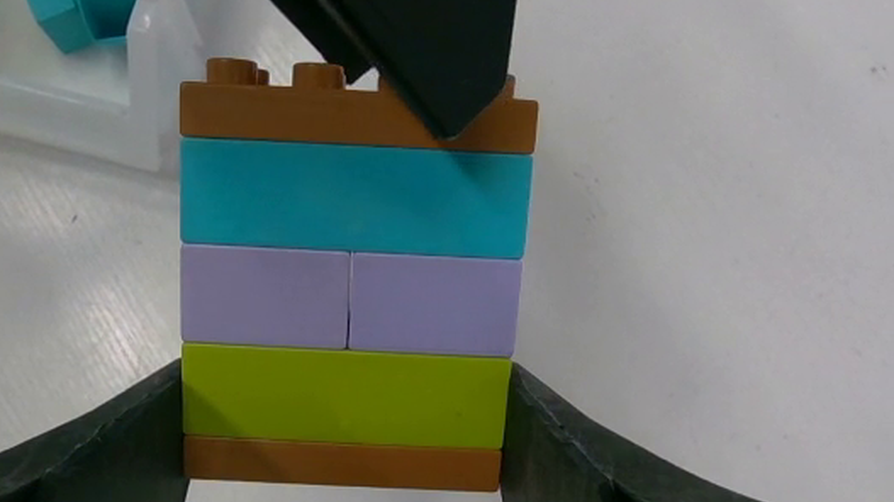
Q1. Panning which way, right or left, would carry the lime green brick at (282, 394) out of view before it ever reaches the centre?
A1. right

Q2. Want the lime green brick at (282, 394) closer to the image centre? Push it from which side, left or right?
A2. left

